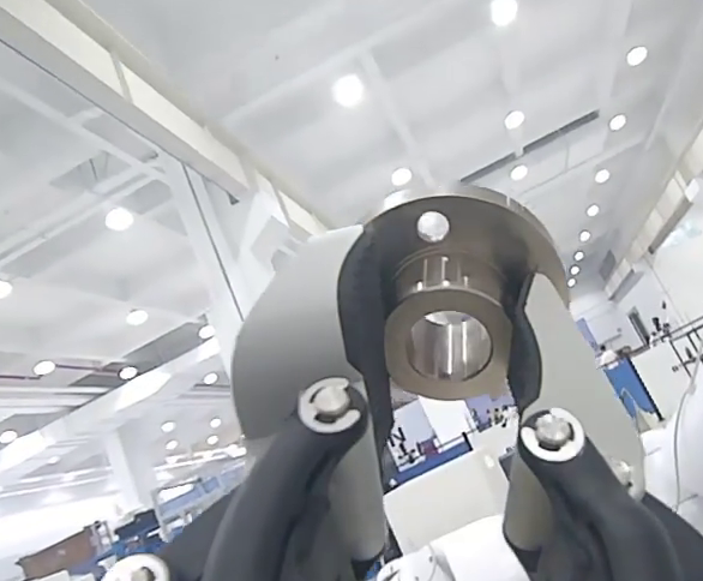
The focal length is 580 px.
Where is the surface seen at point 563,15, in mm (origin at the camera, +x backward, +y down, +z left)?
(-6525, -3304, -2506)

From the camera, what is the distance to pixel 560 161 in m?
8.43

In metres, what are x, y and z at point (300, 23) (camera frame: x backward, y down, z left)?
(-5.968, -2.728, 0.520)

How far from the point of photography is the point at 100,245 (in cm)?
727.5

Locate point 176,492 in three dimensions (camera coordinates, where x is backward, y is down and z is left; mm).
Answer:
(-7972, 2683, 2300)

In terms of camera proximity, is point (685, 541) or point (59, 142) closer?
point (685, 541)

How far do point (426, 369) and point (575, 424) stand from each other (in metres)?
0.06

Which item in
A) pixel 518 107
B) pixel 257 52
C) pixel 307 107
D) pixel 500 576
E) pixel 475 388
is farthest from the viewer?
pixel 518 107

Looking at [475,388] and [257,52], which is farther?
[257,52]

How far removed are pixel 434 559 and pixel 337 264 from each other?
0.57 metres

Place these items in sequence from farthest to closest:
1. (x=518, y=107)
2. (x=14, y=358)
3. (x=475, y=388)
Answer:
(x=14, y=358) → (x=518, y=107) → (x=475, y=388)

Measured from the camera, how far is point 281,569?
73mm

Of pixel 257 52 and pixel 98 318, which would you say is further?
pixel 98 318

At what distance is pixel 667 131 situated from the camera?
326.43 inches

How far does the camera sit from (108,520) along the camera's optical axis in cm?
779.0

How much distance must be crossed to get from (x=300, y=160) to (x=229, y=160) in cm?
120.3

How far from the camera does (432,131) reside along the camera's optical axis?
7.73 meters

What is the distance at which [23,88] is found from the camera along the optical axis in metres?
5.59

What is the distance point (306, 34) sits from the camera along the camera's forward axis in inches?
240.26

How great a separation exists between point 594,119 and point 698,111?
1.71 m

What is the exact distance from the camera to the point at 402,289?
13.1 cm

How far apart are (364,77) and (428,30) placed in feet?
3.01

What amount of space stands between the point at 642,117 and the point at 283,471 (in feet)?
31.74
